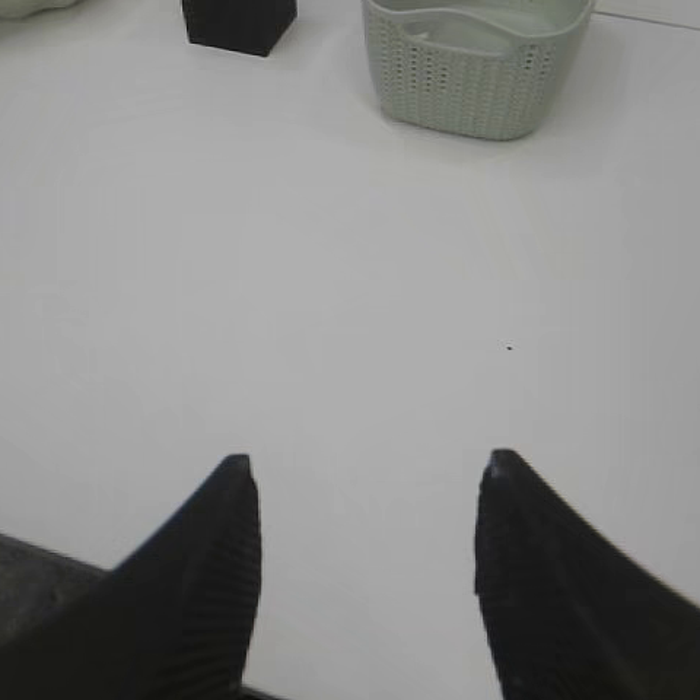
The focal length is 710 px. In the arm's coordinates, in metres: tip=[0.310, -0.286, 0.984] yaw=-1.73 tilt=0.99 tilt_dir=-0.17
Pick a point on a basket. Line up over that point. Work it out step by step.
Basket: pixel (474, 66)
Going straight down, the gripper lands at: (349, 662)
Gap right in the image ≈ 0.080 m
Gap up in the image ≈ 0.346 m
Image right, in the arm's axes = (cos(yaw), sin(yaw)) = (cos(-1.73), sin(-1.73)) = (-0.159, -0.987)
Image up, in the arm's axes = (-sin(yaw), cos(yaw)) = (0.987, -0.159)
Move = gap right * image right + gap up * image up = 0.080 * (-0.159, -0.987) + 0.346 * (0.987, -0.159) = (0.329, -0.134) m
Goal = tip + move = (0.310, -0.286) + (0.329, -0.134) = (0.639, -0.420) m
Length of the move = sqrt(0.329^2 + (-0.134)^2) = 0.355 m
Already lined up (within 0.02 m)? 0.355 >= 0.02, so no
